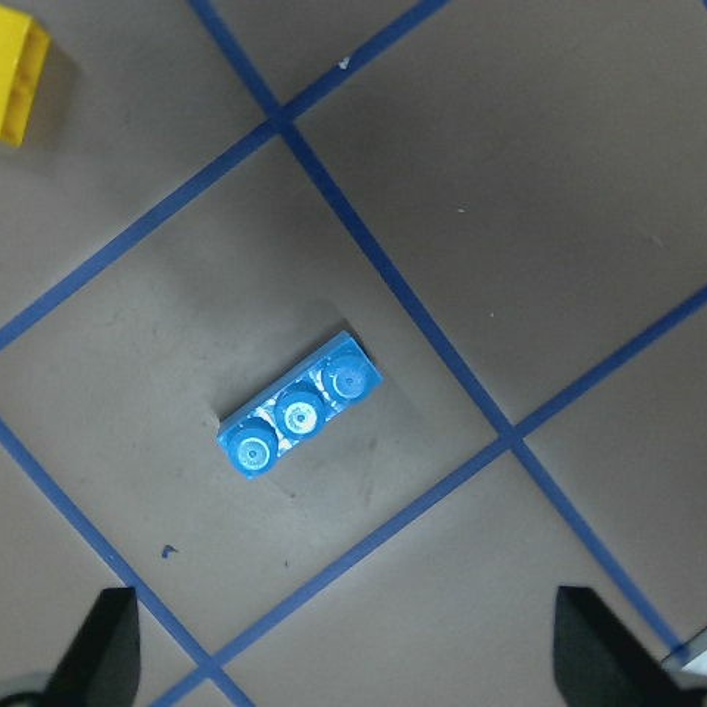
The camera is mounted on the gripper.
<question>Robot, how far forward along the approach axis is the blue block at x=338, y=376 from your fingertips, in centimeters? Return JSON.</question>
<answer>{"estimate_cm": 22.7}</answer>
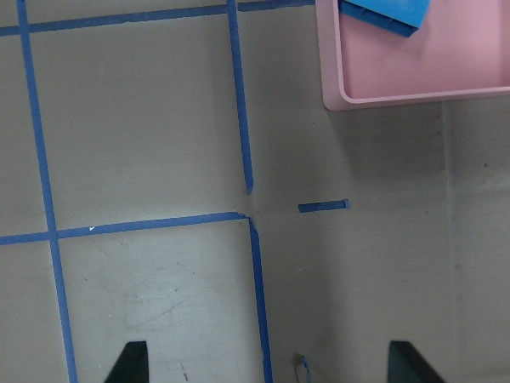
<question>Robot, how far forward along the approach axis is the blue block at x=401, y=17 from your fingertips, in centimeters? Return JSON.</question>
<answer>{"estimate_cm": 29.4}</answer>
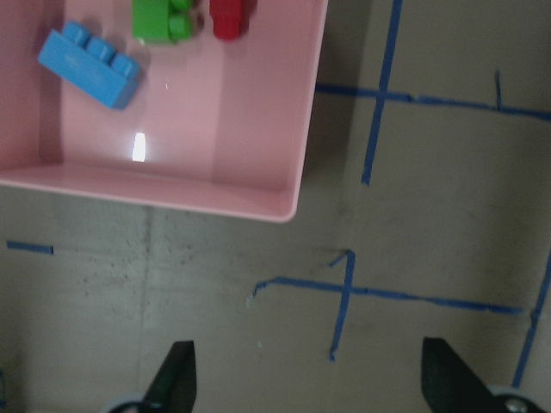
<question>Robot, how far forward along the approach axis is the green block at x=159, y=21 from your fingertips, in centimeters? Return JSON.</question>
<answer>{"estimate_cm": 27.2}</answer>
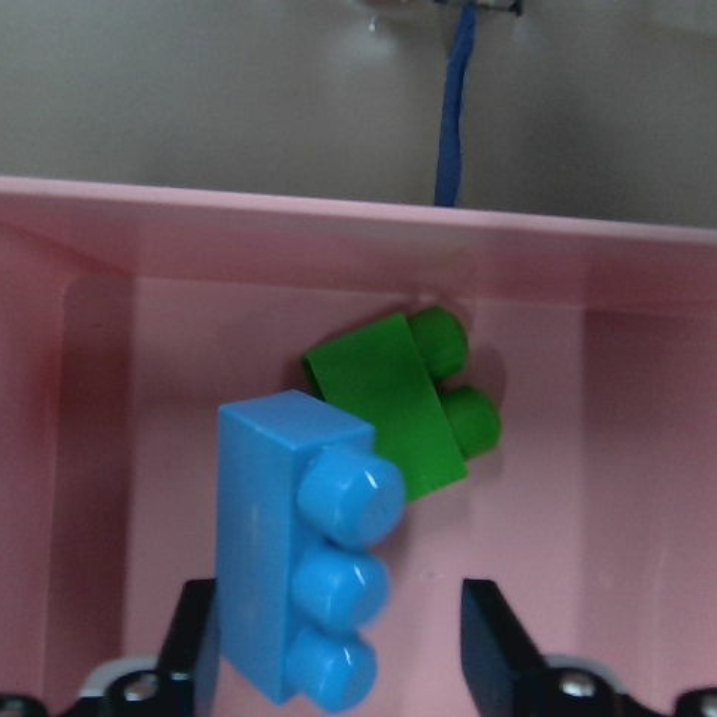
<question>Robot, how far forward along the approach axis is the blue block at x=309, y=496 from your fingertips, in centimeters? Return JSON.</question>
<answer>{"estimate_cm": 3.0}</answer>
